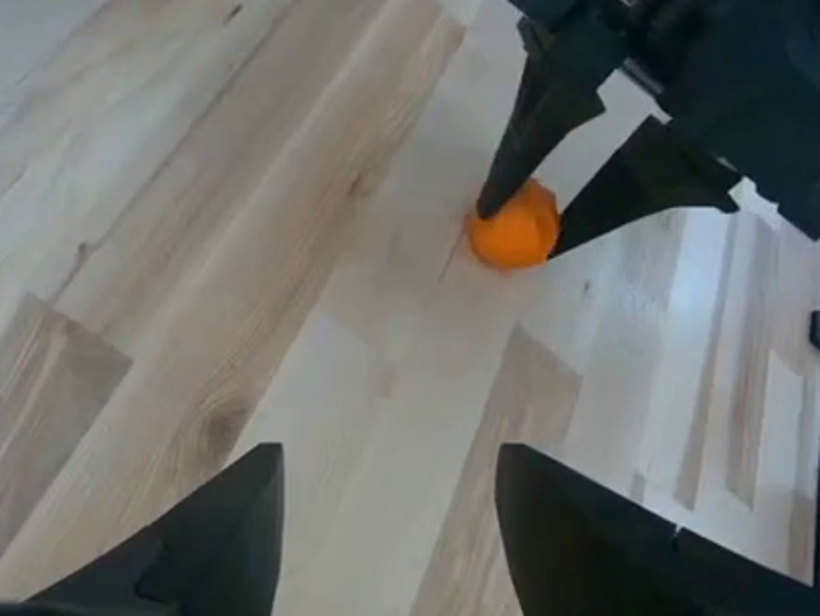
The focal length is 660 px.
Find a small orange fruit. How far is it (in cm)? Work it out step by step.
Position in the image: (514, 239)
Endpoints: (478, 255), (557, 210)
Span in pixels = √((557 - 478)² + (255 - 210)²) = 91 px
Actual span ≈ 4.0 cm
Depth = focal length × actual span / span in pixels = 660 × 4.0 / 91 = 29.0 cm
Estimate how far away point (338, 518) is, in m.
0.24
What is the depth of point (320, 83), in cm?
29.2
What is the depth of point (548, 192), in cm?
29.7
